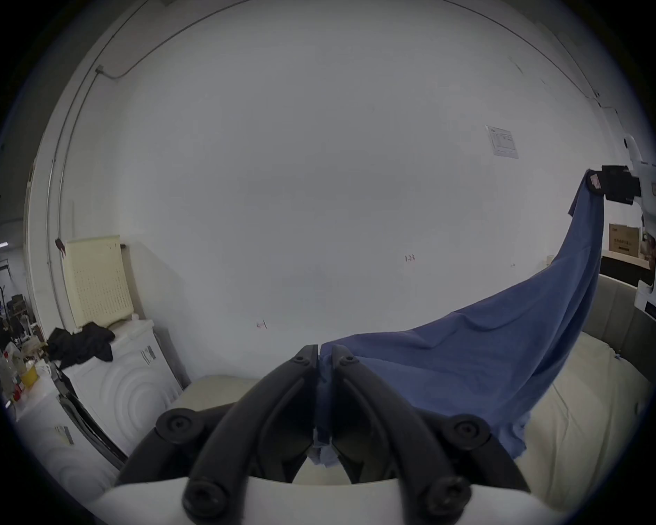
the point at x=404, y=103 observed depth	0.614 m
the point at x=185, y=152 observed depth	0.667 m
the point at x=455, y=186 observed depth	0.668 m
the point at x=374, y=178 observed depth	0.677 m
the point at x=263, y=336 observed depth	0.795 m
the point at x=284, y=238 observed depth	0.724 m
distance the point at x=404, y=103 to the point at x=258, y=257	0.890 m
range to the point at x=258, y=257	0.739 m
